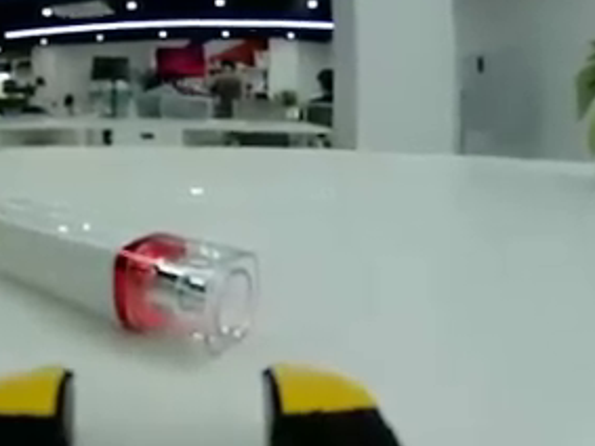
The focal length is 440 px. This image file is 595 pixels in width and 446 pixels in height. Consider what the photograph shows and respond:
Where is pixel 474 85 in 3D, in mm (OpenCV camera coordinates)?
(1391, -965, 3039)

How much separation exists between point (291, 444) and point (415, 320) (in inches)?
5.70

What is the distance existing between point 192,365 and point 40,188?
0.412 meters

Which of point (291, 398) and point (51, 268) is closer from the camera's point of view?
point (291, 398)

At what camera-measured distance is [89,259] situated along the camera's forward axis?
0.169m

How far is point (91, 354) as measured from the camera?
0.159m

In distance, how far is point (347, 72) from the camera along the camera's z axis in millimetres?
2649

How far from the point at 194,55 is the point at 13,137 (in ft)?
8.518

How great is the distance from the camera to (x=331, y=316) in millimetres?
218

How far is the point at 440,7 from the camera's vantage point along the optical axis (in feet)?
7.780

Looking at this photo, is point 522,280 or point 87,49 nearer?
point 522,280

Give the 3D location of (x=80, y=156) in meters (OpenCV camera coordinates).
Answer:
(-0.427, -0.130, 0.791)

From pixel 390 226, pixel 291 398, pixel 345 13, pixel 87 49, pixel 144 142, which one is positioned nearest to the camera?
pixel 291 398

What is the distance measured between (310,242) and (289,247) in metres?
0.021

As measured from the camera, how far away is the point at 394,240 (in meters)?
0.351

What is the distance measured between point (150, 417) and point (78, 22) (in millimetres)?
5376

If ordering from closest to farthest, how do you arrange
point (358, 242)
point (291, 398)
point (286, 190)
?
point (291, 398)
point (358, 242)
point (286, 190)

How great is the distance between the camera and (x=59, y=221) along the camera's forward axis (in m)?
0.198

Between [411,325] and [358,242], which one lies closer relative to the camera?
[411,325]

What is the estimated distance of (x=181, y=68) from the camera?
4455 millimetres

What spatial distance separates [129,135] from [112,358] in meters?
2.270

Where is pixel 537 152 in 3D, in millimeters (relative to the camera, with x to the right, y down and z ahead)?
(1522, -373, 2423)

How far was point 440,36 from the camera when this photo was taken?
7.944ft
